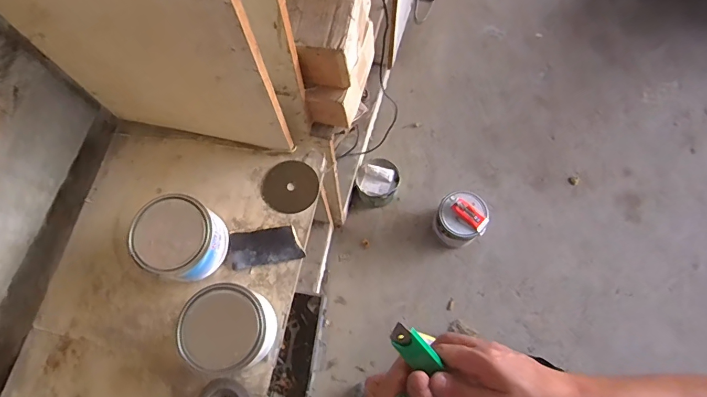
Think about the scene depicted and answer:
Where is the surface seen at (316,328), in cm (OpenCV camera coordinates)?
(-10.6, 37.3, 119.2)

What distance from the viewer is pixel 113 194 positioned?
2.556ft

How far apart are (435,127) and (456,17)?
50.4 cm

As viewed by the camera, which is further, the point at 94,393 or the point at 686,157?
the point at 686,157

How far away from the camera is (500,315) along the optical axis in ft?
4.452

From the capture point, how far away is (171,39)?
0.522m

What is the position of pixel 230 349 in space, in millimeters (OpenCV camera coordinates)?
(-181, 222, 610)

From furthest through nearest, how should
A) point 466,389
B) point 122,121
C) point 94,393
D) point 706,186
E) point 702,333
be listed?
point 706,186 > point 702,333 > point 122,121 > point 94,393 > point 466,389

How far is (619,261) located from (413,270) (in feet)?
2.216

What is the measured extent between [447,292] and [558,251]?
0.403m

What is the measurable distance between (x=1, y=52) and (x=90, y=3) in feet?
0.805

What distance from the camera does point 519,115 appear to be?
1.545 m

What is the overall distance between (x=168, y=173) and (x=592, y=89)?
1.528m

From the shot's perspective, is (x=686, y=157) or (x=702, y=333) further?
(x=686, y=157)

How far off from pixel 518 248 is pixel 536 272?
0.309 feet

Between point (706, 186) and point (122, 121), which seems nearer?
point (122, 121)

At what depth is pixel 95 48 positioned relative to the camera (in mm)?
589

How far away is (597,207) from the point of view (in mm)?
1423

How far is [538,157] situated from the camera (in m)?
1.489

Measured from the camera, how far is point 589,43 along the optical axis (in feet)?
5.340

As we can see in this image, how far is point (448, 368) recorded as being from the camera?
1.166 ft

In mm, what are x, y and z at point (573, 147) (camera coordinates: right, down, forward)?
(798, -186, 1494)

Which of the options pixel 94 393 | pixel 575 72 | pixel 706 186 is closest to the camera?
pixel 94 393
